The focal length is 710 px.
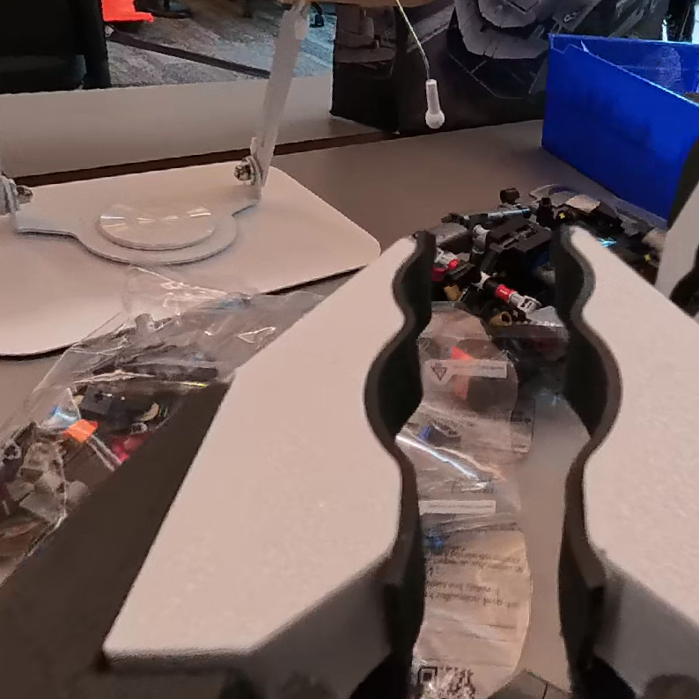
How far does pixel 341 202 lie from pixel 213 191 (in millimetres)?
85

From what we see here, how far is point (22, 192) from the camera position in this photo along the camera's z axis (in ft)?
1.414

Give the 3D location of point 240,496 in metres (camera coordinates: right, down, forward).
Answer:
(-0.011, 0.016, 0.082)

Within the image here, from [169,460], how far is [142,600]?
0.061 ft

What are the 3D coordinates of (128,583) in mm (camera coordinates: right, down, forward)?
(-20, 22, 76)

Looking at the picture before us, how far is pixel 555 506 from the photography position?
0.291 meters

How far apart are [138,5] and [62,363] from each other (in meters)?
3.831

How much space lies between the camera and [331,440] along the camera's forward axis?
0.087 meters

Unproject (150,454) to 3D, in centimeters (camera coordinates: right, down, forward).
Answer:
(-2.2, 1.2, 9.0)

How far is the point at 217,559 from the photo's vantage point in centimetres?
7.6

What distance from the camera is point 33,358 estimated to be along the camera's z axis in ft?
1.163

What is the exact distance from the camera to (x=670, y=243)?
12.14 inches

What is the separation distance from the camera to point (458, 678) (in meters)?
0.232

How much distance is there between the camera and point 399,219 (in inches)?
19.63

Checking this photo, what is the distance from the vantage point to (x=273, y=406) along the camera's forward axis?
3.70 inches
